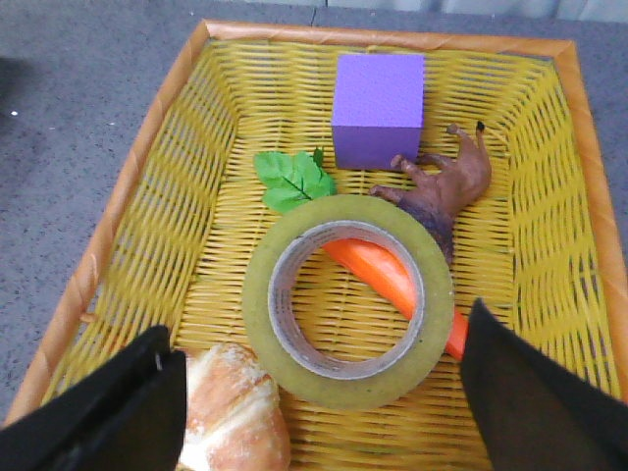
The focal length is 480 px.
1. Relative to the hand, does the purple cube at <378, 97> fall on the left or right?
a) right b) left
a) right
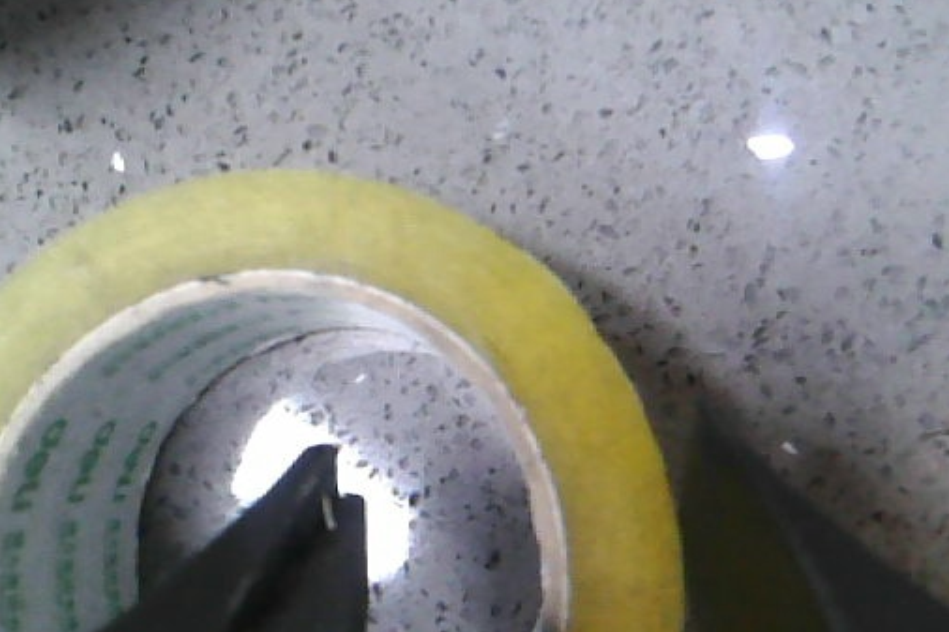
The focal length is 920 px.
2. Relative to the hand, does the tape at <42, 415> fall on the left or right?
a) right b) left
b) left
